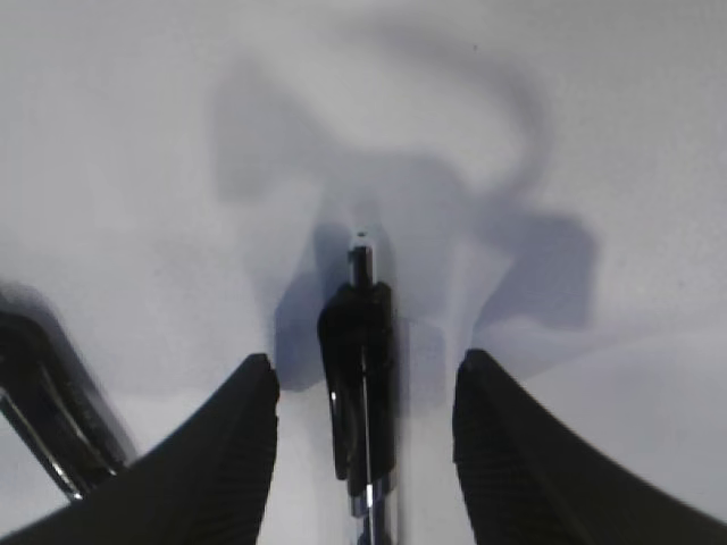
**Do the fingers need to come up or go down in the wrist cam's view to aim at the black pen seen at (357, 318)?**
Up, toward the black pen seen at (357, 318).

